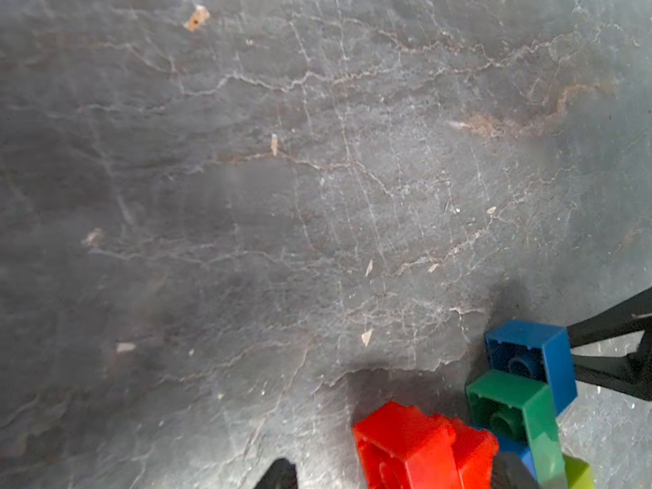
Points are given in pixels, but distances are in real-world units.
A straight line from the spot at (x=343, y=374) to the spot at (x=246, y=59) would be 0.105 m long.
Measured in 3D, the distance from the spot at (x=584, y=148) to the spot at (x=515, y=317) is 0.120 m.
From the camera's viewpoint, the farther of the spot at (x=515, y=317) and the spot at (x=343, y=374) is the spot at (x=515, y=317).
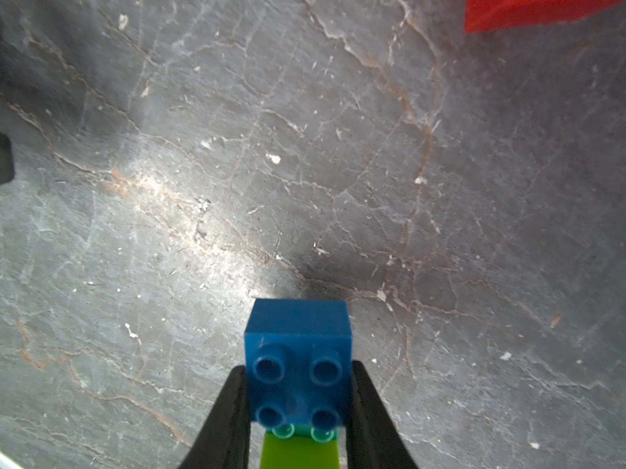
A straight line from the spot at (x=246, y=264) to the spot at (x=287, y=34) would be 0.085 m long.
Measured in 3D, the distance from the spot at (x=20, y=347) to the spot at (x=130, y=347) is 0.058 m.
From the camera's viewpoint, the farther of the spot at (x=287, y=34) and the spot at (x=130, y=347) is the spot at (x=130, y=347).
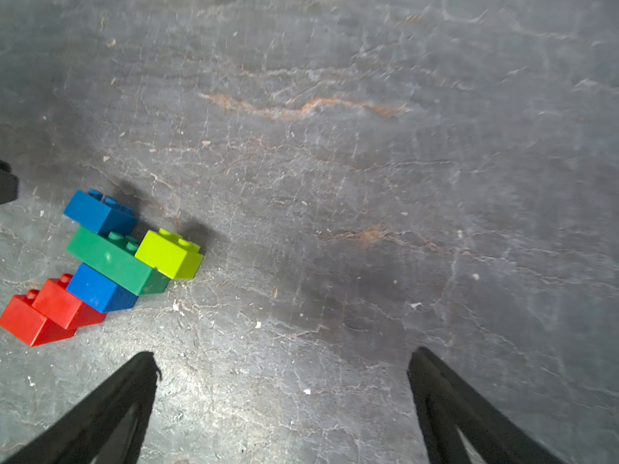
A straight line from the spot at (x=424, y=44) to the spot at (x=497, y=340) would be 0.228 m long.
Measured in 3D, the distance from the spot at (x=267, y=393) to the spot at (x=412, y=203) is 0.168 m.
From the camera's viewpoint, the farther of the spot at (x=46, y=294) and the spot at (x=576, y=179) is the spot at (x=576, y=179).
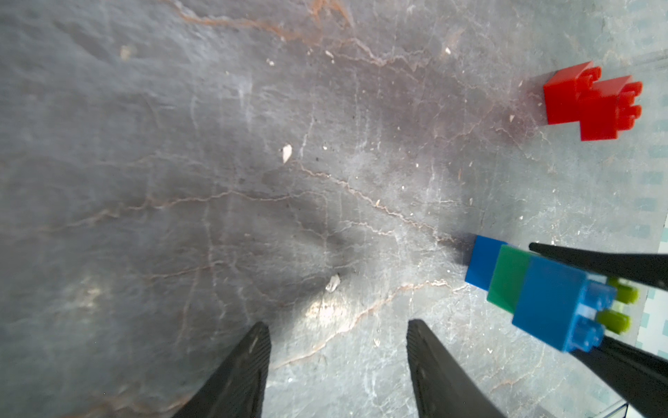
A straight line from the spot at (x=493, y=209) to the spot at (x=546, y=331) would be 0.082 m long.
Measured in 3D, the distance from the spot at (x=106, y=400) to the spot at (x=206, y=251) is 0.052 m.
From the camera's viewpoint, the farther of the spot at (x=493, y=209) and the spot at (x=206, y=251) is the spot at (x=493, y=209).
